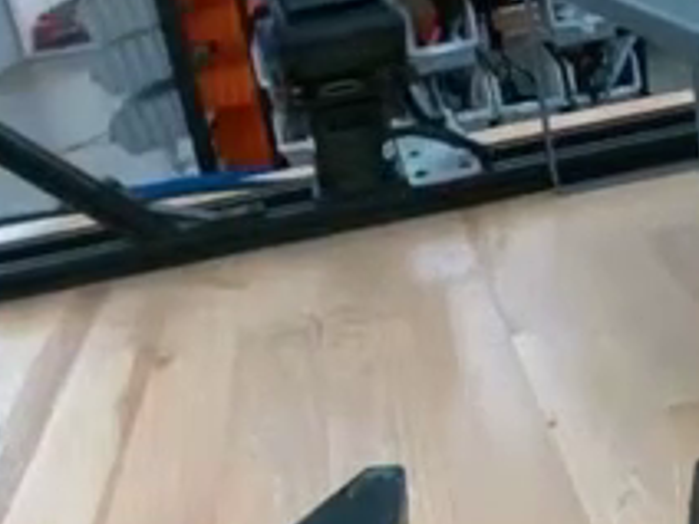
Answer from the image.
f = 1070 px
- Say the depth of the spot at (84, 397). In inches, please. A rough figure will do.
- 22 in
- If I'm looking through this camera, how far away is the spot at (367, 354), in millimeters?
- 541 mm
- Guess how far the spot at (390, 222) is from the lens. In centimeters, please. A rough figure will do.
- 72 cm
